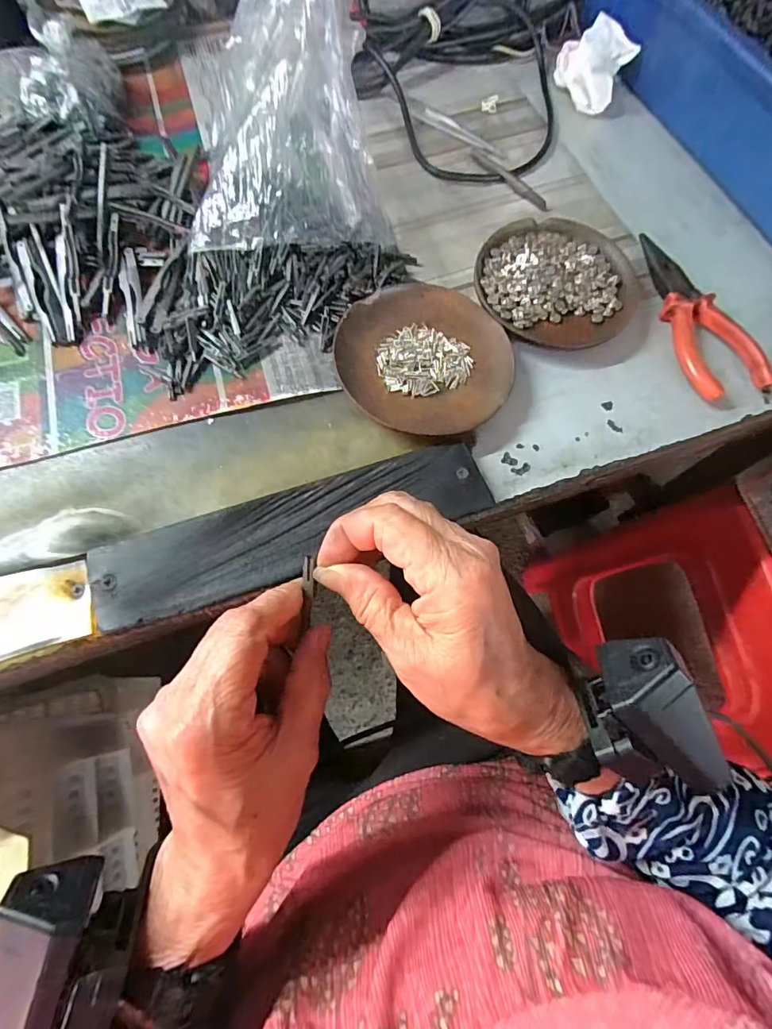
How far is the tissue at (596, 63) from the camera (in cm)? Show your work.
Opposite edges: (620, 25), (573, 105)
True size ≈ 8.1 cm
Apparent size = sqrt((620 - 573)^2 + (105 - 25)^2) = 93 px
Focal length ≈ 470 px
Distance = focal length * true size / apparent size = 470 * 8.1 / 93 = 40.9 cm
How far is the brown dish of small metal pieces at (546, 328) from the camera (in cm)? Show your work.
Opposite edges: (474, 284), (637, 284)
True size ≈ 11.9 cm
Apparent size = 637 - 474 = 163 px
Distance = focal length * true size / apparent size = 470 * 11.9 / 163 = 34.3 cm
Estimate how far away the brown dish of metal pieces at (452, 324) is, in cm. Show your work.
Opposite edges: (333, 359), (514, 359)
True size ≈ 12.1 cm
Apparent size = 514 - 333 = 181 px
Distance = focal length * true size / apparent size = 470 * 12.1 / 181 = 31.4 cm
